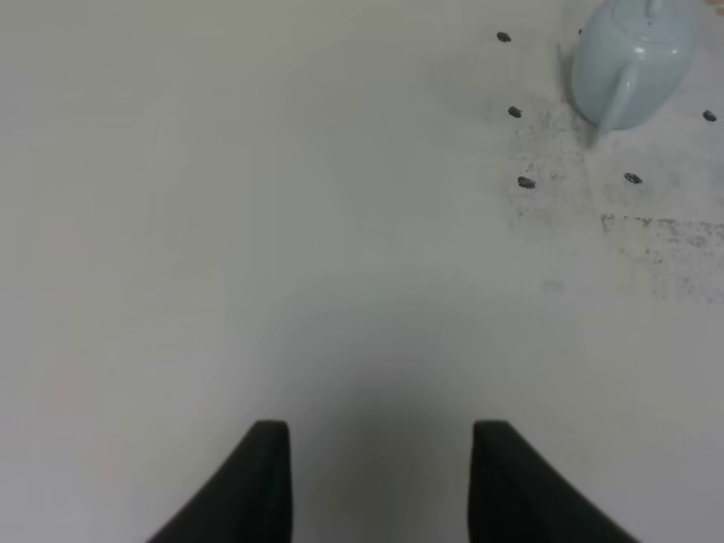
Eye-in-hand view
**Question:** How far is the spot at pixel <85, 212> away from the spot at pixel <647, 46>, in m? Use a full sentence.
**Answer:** The spot at pixel <85, 212> and the spot at pixel <647, 46> are 0.345 m apart.

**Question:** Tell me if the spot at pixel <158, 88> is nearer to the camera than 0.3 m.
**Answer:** no

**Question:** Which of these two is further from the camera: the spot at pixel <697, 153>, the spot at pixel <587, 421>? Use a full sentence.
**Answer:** Comparing how far the spot at pixel <697, 153> and the spot at pixel <587, 421> are from the camera, the farther is the spot at pixel <697, 153>.

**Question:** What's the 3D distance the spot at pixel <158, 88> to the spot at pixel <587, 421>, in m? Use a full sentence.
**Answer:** The straight-line distance between the spot at pixel <158, 88> and the spot at pixel <587, 421> is 0.341 m.

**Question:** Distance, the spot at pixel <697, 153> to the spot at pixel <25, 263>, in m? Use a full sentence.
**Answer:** The Euclidean distance from the spot at pixel <697, 153> to the spot at pixel <25, 263> measures 0.425 m.

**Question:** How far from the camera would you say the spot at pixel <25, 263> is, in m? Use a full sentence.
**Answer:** The estimated depth of the spot at pixel <25, 263> from the camera is 0.383 m.

